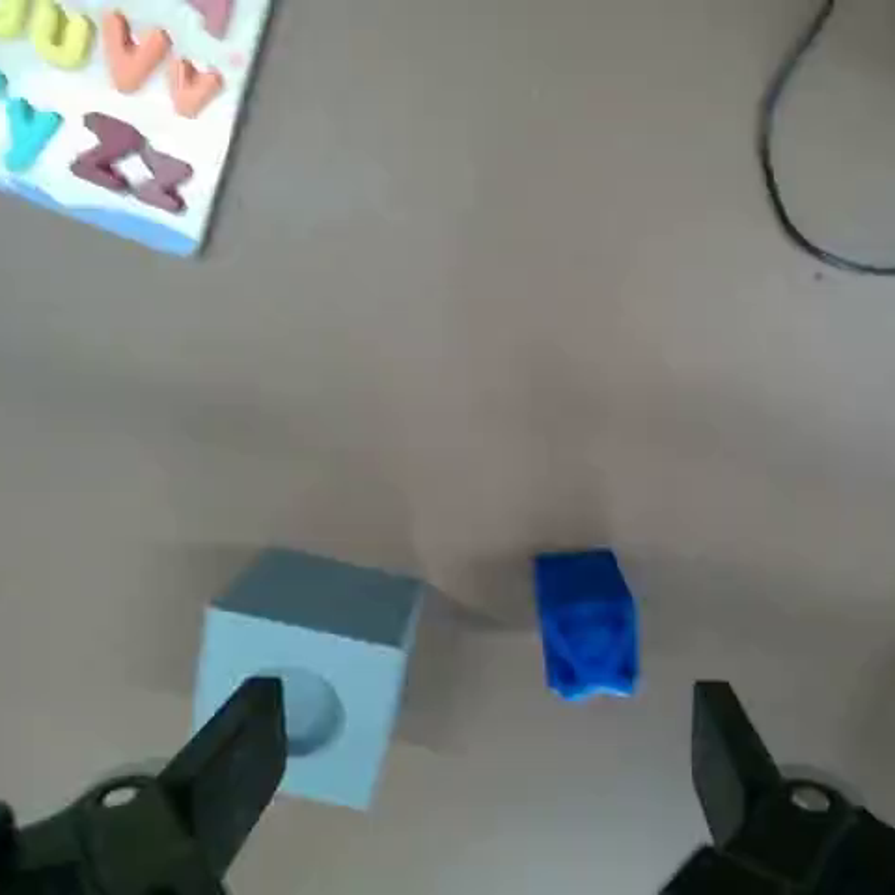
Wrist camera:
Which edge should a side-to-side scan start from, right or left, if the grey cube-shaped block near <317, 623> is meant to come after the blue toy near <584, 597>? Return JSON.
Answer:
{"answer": "right"}
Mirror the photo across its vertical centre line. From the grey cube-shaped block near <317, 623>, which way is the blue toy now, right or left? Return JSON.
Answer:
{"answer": "left"}
